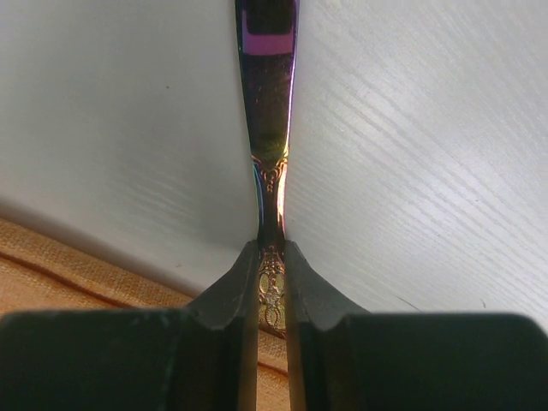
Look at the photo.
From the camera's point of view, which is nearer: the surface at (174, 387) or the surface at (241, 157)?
The surface at (174, 387).
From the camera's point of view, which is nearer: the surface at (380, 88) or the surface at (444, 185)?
The surface at (380, 88).
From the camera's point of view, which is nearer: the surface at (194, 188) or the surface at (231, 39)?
The surface at (231, 39).
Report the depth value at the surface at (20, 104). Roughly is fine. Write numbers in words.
One hundred nineteen millimetres.
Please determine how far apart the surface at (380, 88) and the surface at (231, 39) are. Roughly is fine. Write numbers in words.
Fifty-six millimetres.
